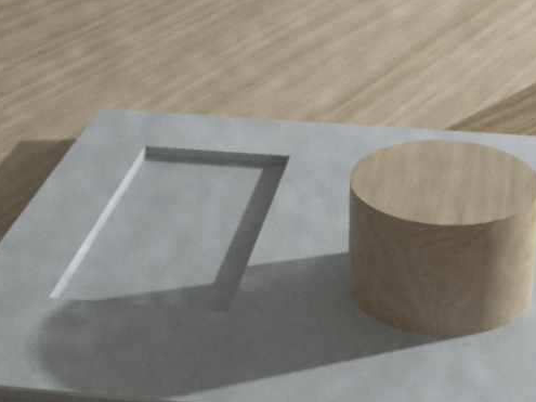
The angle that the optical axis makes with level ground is 27°.
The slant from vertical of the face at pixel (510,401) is 90°.
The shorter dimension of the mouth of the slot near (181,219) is 4.2cm.
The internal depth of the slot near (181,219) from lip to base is 0.3cm.
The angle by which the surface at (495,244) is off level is 90°.
